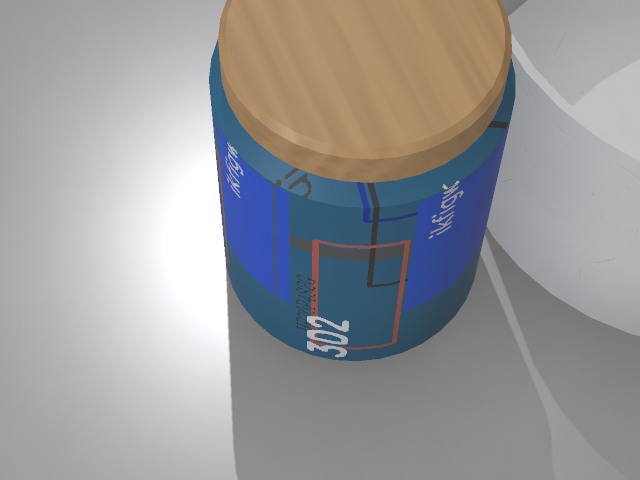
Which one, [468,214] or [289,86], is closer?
[289,86]

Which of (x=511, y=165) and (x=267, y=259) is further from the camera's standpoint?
(x=511, y=165)

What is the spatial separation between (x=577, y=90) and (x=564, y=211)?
0.09 m

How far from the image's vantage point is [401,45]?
0.37 meters

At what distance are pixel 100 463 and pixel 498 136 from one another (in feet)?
0.53

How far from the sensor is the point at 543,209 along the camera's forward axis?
437mm

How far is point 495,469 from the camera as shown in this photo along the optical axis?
0.44m

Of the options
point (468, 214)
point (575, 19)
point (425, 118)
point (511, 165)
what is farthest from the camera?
point (575, 19)

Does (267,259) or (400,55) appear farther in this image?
(267,259)

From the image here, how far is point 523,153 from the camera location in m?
0.43

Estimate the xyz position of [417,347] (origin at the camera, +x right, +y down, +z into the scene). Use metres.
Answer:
(0.032, 0.035, 0.461)

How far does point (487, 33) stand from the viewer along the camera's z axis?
37.3 centimetres

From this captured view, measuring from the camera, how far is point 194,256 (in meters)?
0.48

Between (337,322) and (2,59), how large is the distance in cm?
17.5

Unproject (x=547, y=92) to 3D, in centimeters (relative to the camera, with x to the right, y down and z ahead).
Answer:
(6.4, -4.1, 39.5)

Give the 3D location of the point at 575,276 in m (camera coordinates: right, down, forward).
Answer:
(0.082, 0.012, 0.452)

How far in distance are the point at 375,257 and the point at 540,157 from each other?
63mm

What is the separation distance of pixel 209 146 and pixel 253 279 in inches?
3.23

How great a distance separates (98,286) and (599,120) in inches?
7.27

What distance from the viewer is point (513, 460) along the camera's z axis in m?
0.44

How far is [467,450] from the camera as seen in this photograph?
1.454 ft

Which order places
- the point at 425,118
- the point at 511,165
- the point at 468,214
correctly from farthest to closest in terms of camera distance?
the point at 511,165 → the point at 468,214 → the point at 425,118

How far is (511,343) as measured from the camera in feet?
1.51
